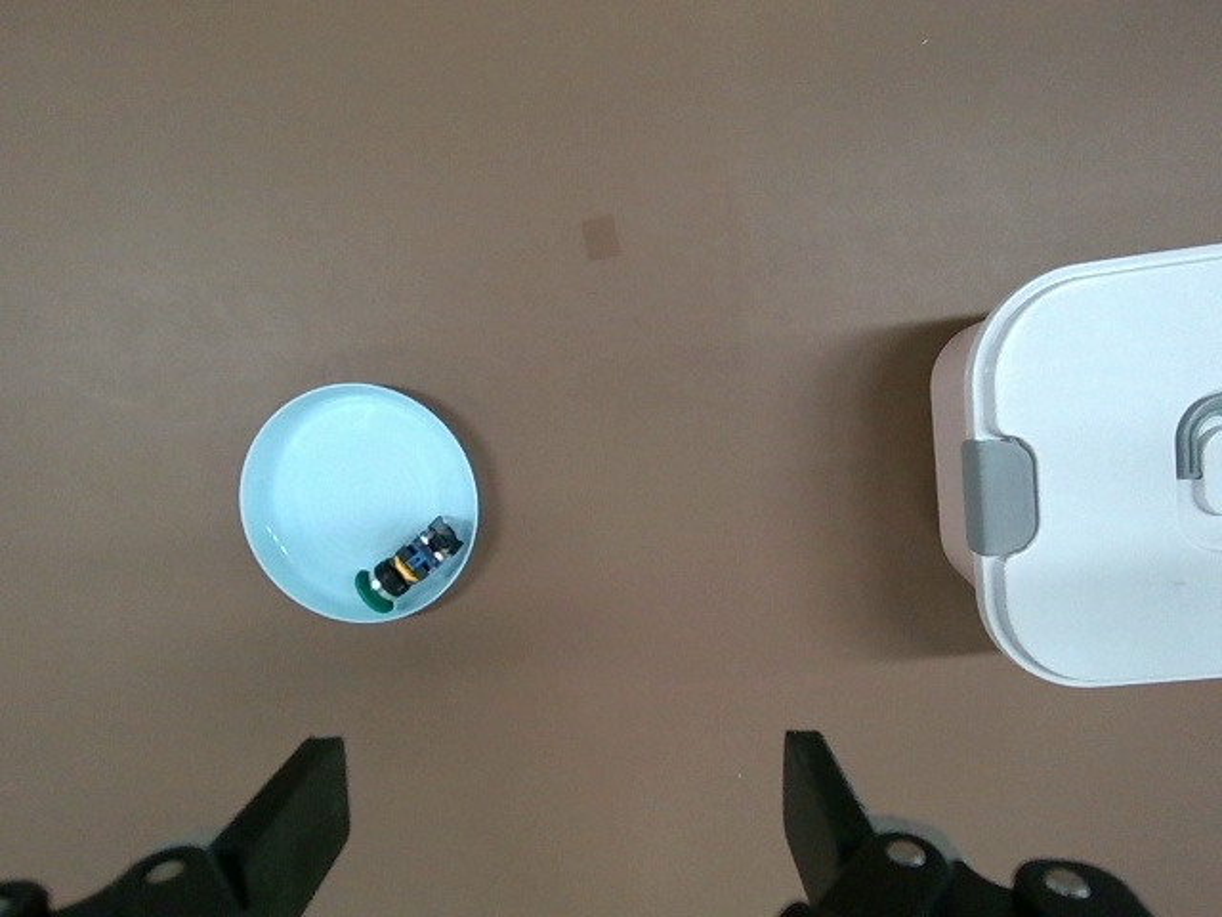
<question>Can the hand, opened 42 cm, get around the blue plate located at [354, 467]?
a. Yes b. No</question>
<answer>a</answer>
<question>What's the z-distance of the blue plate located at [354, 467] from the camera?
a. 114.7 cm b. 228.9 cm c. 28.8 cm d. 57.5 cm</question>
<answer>d</answer>
